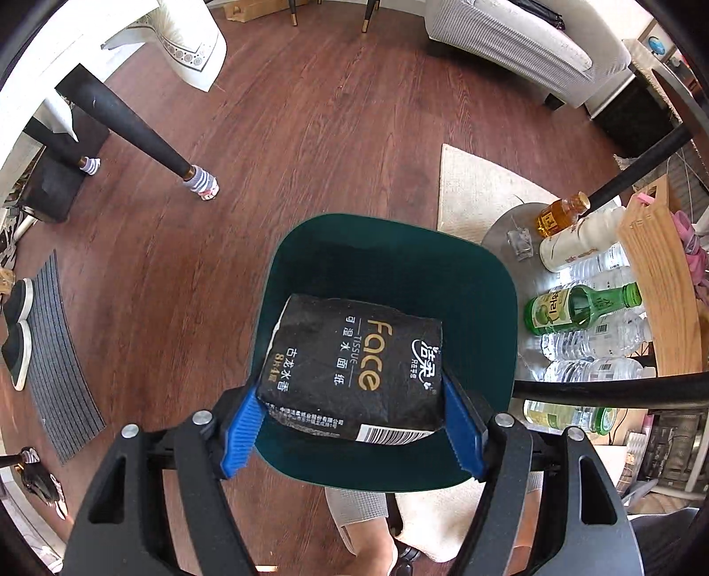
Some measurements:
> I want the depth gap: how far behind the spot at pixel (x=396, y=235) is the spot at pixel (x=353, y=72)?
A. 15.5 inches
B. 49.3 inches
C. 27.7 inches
A. 15.5 inches
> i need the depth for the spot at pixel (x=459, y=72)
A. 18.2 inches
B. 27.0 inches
B. 27.0 inches
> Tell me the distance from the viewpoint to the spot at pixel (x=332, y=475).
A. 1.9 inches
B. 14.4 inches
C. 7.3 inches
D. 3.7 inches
C. 7.3 inches
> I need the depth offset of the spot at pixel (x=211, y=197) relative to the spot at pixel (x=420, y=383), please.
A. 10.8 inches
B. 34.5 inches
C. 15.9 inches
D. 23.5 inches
C. 15.9 inches
